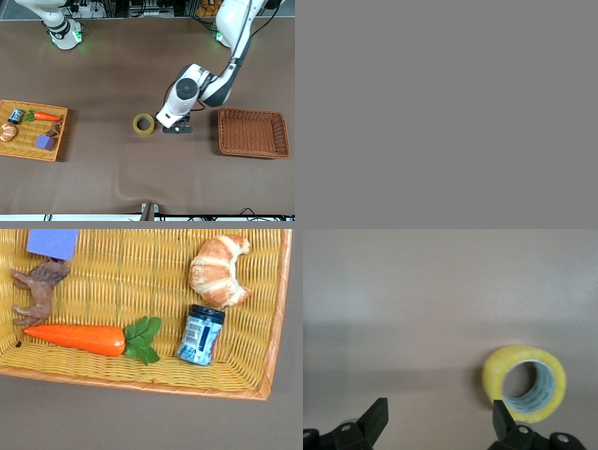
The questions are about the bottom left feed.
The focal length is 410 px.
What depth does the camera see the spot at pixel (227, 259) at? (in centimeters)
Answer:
55.8 centimeters.
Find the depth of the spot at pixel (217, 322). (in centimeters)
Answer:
57.2 centimeters.
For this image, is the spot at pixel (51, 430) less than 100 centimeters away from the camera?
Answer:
Yes.
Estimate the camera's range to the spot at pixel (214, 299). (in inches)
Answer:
22.4 inches.
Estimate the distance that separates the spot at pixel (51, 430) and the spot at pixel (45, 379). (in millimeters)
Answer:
114 millimeters.
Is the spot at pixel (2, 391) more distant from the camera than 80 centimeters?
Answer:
No.
